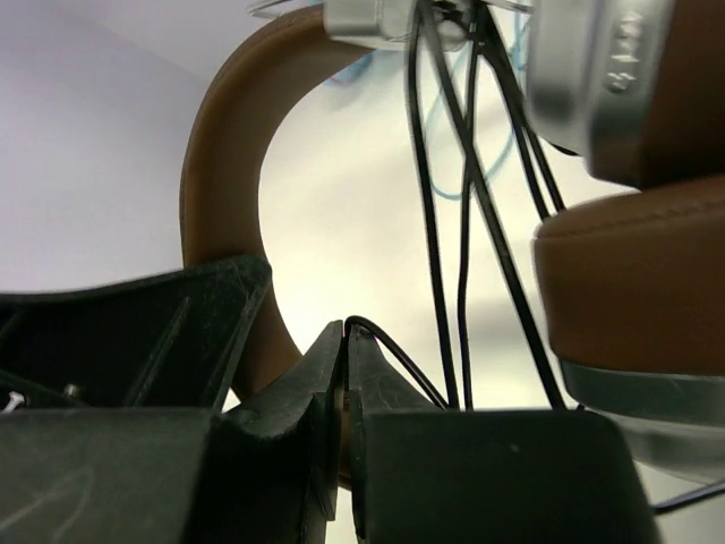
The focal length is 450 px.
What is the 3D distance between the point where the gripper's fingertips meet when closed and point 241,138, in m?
0.078

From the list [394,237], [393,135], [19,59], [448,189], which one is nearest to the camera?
[448,189]

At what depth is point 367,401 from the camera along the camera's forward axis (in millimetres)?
81

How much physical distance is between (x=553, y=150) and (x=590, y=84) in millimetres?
220

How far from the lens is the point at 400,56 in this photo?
0.417 m

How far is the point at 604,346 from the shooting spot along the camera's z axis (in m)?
0.071

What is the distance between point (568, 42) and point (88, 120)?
2.355 ft

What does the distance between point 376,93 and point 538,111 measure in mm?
383

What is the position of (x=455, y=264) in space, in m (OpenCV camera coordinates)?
(0.063, -0.007, 0.308)

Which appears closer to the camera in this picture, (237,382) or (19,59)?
(237,382)

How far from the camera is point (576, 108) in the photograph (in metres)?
0.074

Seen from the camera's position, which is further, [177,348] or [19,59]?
[19,59]

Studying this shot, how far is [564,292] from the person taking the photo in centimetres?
7.3

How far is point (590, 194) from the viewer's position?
24.7 centimetres

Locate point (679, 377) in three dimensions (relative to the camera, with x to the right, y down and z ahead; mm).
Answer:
(46, 15, 64)

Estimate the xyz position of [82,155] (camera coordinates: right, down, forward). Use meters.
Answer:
(-0.390, -0.164, 0.611)

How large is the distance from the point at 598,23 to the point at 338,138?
421 millimetres

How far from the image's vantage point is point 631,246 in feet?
0.212

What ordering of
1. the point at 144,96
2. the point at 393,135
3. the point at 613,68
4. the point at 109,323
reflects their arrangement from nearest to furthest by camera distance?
the point at 613,68 < the point at 109,323 < the point at 393,135 < the point at 144,96

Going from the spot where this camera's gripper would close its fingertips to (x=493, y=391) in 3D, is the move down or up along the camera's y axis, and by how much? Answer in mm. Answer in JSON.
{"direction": "down", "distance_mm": 50}

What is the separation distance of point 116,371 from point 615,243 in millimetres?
135

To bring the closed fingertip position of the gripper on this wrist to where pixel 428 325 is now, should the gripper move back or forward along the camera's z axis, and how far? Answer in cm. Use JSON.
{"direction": "forward", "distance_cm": 16.5}

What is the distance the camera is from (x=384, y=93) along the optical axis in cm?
42.3

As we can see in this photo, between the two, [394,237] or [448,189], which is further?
[394,237]

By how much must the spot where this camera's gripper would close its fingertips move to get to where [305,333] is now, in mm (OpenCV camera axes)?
(-52, 37, 283)

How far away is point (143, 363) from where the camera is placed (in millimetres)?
139

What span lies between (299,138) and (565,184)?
0.360 m
